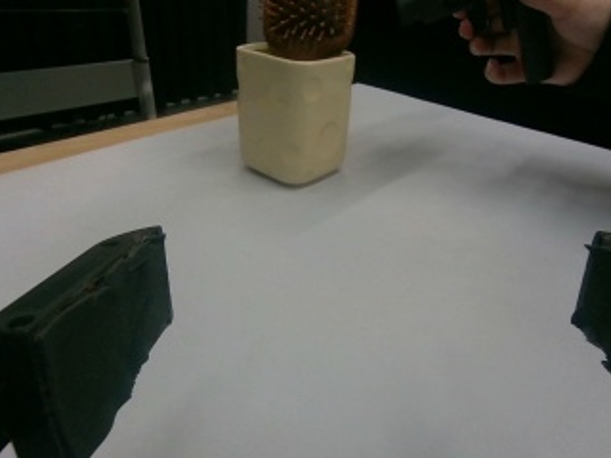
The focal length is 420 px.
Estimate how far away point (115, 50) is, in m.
1.922
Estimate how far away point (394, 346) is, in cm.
23.1
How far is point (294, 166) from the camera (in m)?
0.364
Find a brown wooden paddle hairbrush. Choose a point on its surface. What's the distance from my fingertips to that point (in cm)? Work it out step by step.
Where the fingertips would meet: pixel (369, 256), depth ≈ 11.4 cm
Brown wooden paddle hairbrush: pixel (308, 23), depth ≈ 32.9 cm
Forward = object depth - fingertip depth = 32.9 - 11.4 = 21.5 cm
Right of the fingertips ≈ -3.0 cm
Down from the fingertips ≈ -17.1 cm
Distance = √(forward² + right² + down²) = √(21.5² + (-3.0)² + (-17.1)²) = 27.6 cm
